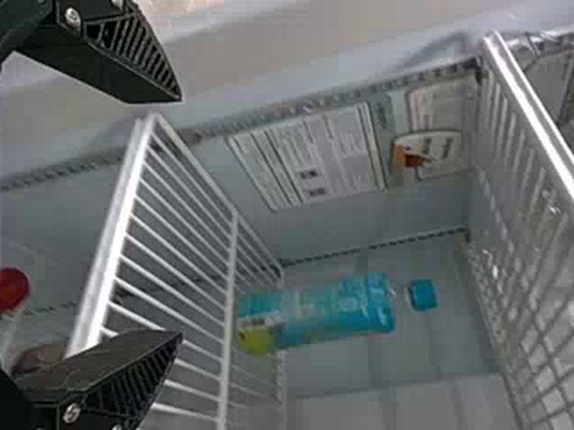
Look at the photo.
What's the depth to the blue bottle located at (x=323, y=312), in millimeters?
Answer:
379 millimeters
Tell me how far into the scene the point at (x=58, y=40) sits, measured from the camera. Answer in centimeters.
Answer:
11.8 centimeters
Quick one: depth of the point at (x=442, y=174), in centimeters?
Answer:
43.5 centimeters
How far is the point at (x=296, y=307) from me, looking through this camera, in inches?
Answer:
15.4 inches
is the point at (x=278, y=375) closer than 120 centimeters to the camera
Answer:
Yes
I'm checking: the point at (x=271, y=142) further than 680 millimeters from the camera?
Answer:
No
